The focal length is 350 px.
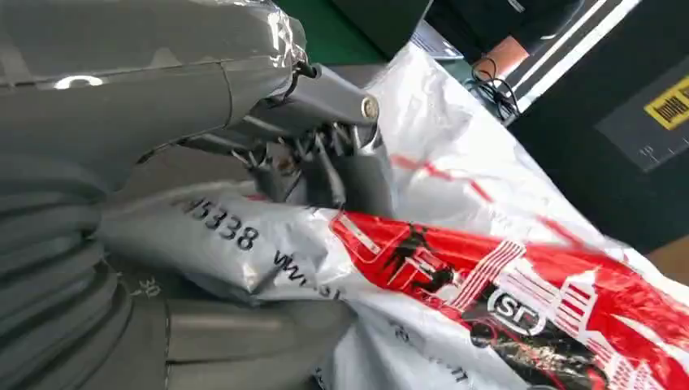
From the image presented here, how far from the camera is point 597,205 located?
0.240 meters

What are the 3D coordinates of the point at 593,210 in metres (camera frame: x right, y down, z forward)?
(0.171, 0.010, 0.242)

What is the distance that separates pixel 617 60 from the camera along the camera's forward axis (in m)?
0.216

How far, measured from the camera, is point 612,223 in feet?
0.774

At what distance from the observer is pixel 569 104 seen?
0.239 meters

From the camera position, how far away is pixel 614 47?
0.708 ft

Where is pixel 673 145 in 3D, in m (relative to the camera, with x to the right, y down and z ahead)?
(0.194, -0.031, 0.207)

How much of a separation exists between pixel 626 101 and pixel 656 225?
8.2 centimetres

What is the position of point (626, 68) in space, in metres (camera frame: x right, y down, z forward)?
(0.172, -0.080, 0.214)

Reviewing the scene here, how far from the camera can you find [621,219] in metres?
0.232

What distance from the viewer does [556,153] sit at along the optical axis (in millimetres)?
250

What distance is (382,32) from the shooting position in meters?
0.364

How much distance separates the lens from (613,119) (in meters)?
0.223
